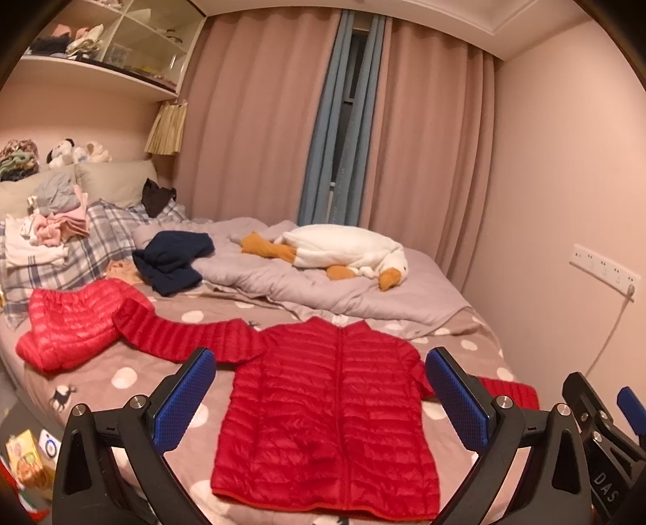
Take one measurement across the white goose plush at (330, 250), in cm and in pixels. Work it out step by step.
True span: about 73.8 cm
Endpoints: (252, 233), (408, 267)
Span in the image = sqrt((408 - 252)^2 + (267 - 233)^2) = 160 px
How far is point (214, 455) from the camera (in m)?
0.310
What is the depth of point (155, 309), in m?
0.656
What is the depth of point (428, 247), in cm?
159.1
